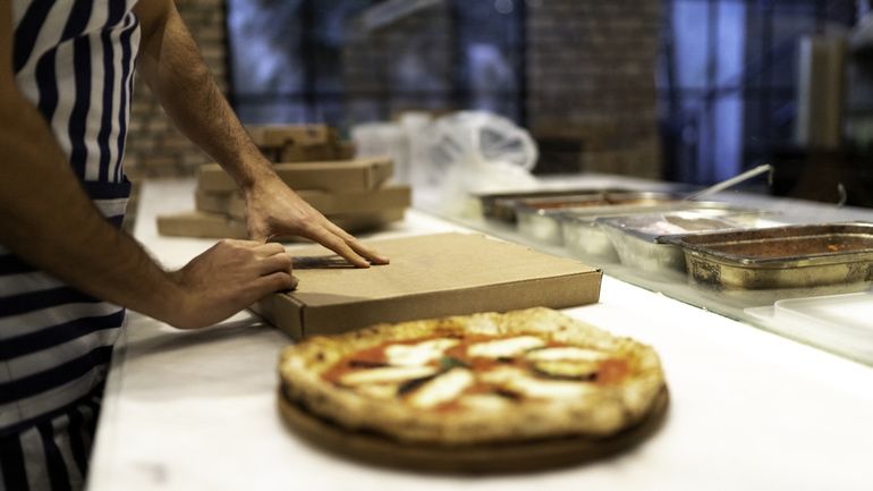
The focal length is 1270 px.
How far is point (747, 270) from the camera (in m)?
1.294
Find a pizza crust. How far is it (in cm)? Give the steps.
Pixel: (476, 414)
Endpoints: (282, 383), (663, 387)
Size in the image = sqrt((663 - 282)**2 + (387 - 383)**2) = 381 px
True size ~ 28.9 cm
Distance from the camera = focal length * true size / size in the image = 1270 * 28.9 / 381 = 96.3 cm
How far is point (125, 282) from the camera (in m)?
1.145
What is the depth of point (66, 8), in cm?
118.1
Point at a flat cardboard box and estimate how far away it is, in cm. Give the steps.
Pixel: (425, 285)
Endpoints: (255, 305), (599, 271)
Size in the image = sqrt((599 - 255)**2 + (305 - 271)**2) = 346 px
True size ~ 35.1 cm
Distance from the camera = focal length * true size / size in the image = 1270 * 35.1 / 346 = 128.8 cm
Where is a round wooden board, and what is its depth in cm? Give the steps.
Pixel: (473, 453)
Endpoints: (286, 422), (653, 432)
Size in the image = sqrt((653 - 286)**2 + (432 - 422)**2) = 367 px
True size ~ 27.1 cm
Distance from the camera = focal length * true size / size in the image = 1270 * 27.1 / 367 = 93.8 cm
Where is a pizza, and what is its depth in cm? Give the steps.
Pixel: (476, 379)
Endpoints: (282, 379), (663, 379)
Size in the image = 663 - 282 = 381 px
True size ~ 30.8 cm
Distance from the camera = focal length * true size / size in the image = 1270 * 30.8 / 381 = 102.7 cm
